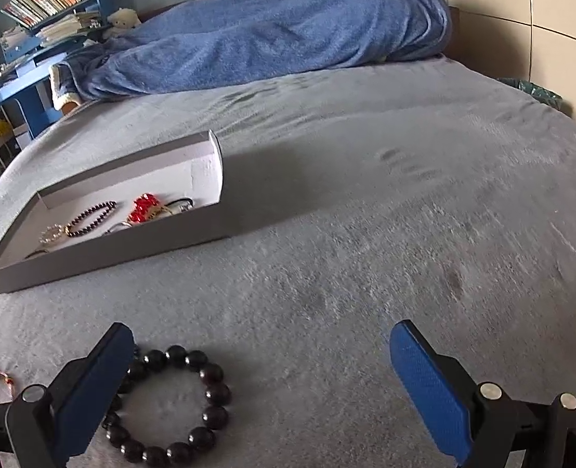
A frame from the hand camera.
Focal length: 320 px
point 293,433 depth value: 144 mm
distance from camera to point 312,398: 160 mm
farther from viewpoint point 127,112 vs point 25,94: point 25,94
